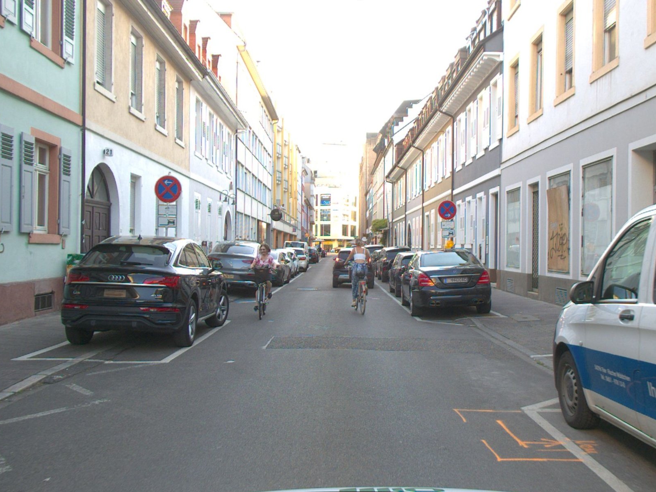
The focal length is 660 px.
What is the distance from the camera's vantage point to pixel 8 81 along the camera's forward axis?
1185 cm

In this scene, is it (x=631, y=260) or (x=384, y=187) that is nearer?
(x=631, y=260)

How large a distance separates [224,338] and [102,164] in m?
7.33

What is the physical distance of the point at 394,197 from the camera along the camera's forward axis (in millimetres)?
64712

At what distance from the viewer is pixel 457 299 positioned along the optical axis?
47.8 ft

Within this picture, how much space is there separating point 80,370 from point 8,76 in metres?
6.19

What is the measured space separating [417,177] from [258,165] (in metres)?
11.6

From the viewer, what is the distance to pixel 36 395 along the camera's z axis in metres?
7.06

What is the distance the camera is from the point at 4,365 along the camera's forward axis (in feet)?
28.5

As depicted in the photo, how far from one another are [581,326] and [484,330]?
768 centimetres

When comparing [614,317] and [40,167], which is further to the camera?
[40,167]

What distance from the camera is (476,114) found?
1054 inches

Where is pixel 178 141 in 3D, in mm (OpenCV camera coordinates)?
(-5445, -3631, 24369)

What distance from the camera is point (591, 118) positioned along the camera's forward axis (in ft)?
47.7

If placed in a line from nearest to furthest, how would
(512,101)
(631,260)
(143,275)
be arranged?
(631,260)
(143,275)
(512,101)

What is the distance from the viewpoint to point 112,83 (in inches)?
688

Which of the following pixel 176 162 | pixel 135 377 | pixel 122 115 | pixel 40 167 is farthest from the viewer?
pixel 176 162

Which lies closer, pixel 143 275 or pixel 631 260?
pixel 631 260

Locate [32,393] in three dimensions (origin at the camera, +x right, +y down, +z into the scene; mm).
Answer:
(-3126, 1490, 7172)

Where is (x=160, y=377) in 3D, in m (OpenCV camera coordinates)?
(-1.99, 1.49, 8.02)

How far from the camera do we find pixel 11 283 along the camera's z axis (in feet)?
40.2

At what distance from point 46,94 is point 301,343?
7336 millimetres

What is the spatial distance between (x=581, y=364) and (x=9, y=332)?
31.4 ft
